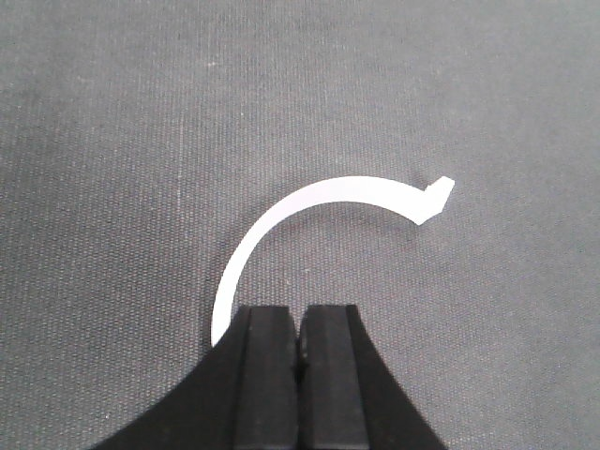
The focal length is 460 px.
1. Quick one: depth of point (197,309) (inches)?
About 9.5 inches.
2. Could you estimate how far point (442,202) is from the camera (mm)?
About 272 millimetres.
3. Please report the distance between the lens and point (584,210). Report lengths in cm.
About 31.9 centimetres.
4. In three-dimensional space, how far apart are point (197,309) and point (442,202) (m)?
About 0.151 metres.
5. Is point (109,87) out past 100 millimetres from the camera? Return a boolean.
True
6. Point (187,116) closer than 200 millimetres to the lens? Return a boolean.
False
